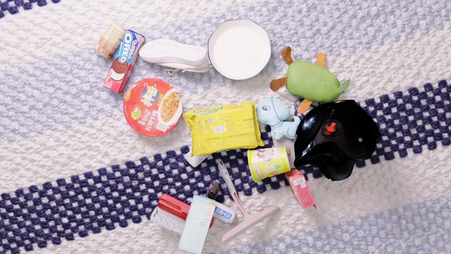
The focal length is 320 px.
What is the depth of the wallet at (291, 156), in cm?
110.0
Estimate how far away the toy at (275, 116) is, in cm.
107.9
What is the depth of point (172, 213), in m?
1.040
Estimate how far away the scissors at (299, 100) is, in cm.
110.0
